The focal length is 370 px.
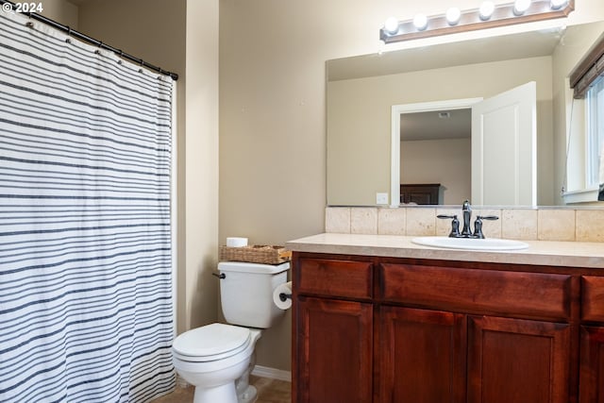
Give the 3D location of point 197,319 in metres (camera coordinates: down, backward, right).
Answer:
(0.76, -2.37, -0.67)

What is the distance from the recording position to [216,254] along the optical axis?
2.53 meters

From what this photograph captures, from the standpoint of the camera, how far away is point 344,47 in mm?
2203

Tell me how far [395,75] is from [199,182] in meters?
1.36

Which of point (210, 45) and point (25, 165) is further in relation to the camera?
point (210, 45)

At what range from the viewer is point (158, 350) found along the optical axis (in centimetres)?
214

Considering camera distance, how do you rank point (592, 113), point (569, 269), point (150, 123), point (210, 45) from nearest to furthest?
point (569, 269)
point (592, 113)
point (150, 123)
point (210, 45)

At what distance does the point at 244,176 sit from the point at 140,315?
1.03 m

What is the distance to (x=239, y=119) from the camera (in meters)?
2.47

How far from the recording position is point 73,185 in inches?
64.5

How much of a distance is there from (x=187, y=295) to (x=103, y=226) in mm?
718

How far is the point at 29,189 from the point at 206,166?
108 centimetres

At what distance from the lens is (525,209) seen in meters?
1.86

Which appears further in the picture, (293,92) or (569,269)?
(293,92)

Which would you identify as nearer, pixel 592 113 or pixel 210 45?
pixel 592 113

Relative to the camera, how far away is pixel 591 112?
5.76 ft

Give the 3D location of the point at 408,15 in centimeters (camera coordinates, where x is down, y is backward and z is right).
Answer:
(-104, -207, 60)

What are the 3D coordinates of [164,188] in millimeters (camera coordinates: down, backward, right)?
(-78, -2178, -810)

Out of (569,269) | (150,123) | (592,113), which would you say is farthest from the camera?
(150,123)

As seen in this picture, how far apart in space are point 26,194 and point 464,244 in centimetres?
187

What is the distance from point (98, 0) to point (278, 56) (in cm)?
138

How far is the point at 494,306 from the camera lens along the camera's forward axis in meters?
1.38

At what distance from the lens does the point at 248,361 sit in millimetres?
1881
